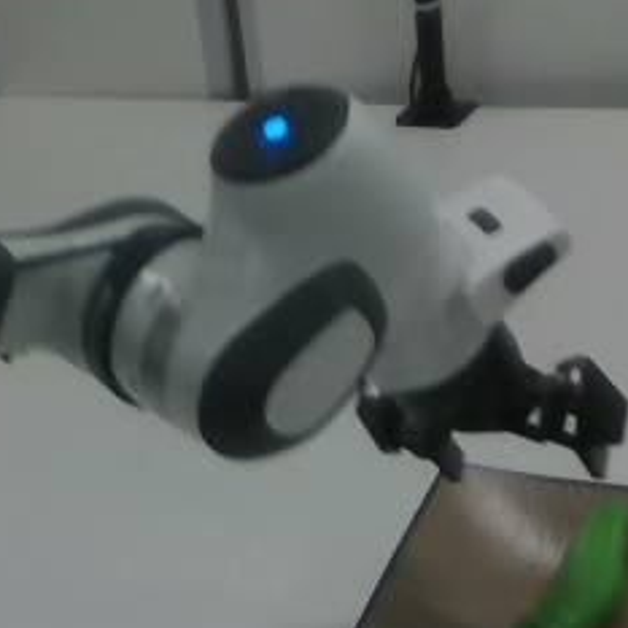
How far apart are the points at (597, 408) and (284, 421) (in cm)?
22.9
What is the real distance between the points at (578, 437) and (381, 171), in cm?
25.8
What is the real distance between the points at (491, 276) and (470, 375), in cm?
6.3
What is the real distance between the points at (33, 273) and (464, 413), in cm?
25.8
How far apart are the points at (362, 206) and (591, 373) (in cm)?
22.1
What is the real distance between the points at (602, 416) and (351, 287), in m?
0.22
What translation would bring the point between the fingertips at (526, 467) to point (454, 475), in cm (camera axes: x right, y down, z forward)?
-4.2, 0.5, 1.6
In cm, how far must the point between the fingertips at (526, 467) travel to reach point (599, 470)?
5.1
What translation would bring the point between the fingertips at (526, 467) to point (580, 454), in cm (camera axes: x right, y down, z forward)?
1.7, -0.8, -5.6
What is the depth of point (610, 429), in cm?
92.2
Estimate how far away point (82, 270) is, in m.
0.83
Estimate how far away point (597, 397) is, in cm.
91.7
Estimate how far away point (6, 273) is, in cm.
80.4
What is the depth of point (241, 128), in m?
0.78
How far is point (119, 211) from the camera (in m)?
0.86
